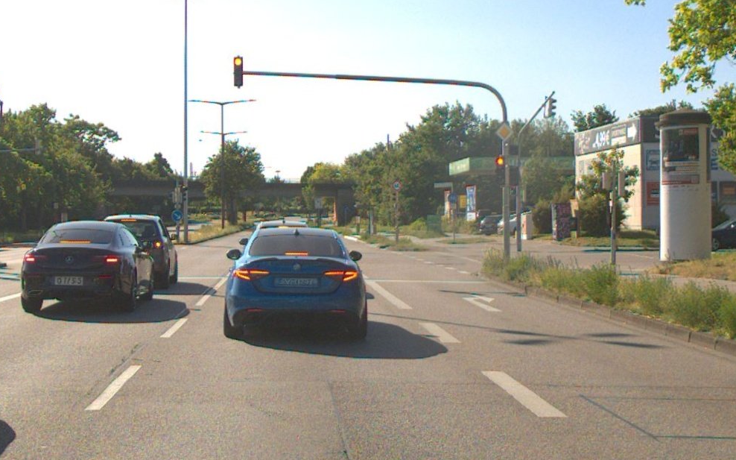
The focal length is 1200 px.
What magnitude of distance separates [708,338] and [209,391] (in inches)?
316

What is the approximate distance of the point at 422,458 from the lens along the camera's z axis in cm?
794

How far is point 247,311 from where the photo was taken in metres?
15.2

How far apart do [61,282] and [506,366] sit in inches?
338

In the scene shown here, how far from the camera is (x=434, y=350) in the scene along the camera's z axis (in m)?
14.7

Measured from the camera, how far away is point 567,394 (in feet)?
37.0

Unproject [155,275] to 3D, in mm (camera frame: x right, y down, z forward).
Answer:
(-4119, 846, 23092)

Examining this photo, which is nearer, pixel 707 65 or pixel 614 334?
pixel 614 334

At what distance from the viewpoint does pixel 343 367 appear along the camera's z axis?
12.7 meters

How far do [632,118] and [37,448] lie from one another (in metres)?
63.1

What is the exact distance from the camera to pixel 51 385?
432 inches

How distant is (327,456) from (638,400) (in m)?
3.99

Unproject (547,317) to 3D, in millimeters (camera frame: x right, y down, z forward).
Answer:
(3002, 1391, 20347)

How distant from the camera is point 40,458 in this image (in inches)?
305

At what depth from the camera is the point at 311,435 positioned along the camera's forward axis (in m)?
8.69

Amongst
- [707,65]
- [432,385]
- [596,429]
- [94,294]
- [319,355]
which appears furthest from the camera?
[707,65]

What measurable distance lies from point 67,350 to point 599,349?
21.5 feet

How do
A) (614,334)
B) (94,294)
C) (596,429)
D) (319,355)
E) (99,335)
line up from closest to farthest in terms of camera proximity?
(596,429), (319,355), (99,335), (614,334), (94,294)

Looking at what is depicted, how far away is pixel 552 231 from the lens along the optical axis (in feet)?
240

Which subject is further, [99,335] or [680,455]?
[99,335]

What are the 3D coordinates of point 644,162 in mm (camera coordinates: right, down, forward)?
(15192, -3559, 67002)

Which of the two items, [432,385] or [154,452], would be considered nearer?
[154,452]

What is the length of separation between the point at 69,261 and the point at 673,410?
1137 cm
